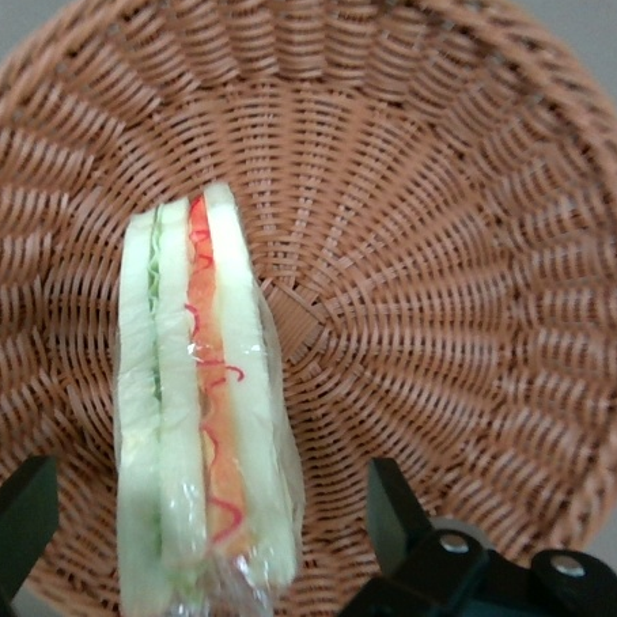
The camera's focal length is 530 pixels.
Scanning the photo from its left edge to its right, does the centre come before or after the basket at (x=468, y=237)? before
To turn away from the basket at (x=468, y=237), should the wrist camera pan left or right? left
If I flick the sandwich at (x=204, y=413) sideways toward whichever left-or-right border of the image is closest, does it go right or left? left
